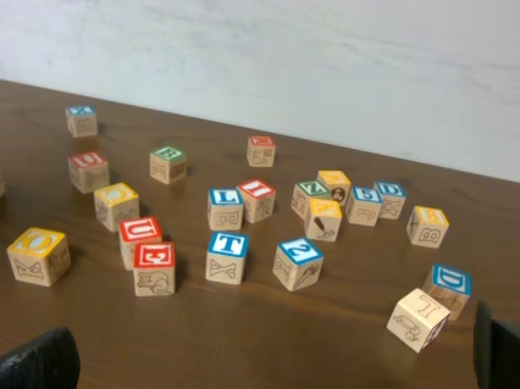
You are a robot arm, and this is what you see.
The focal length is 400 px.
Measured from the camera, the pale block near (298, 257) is thirteen inches away.
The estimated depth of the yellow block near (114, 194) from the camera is fourteen inches.
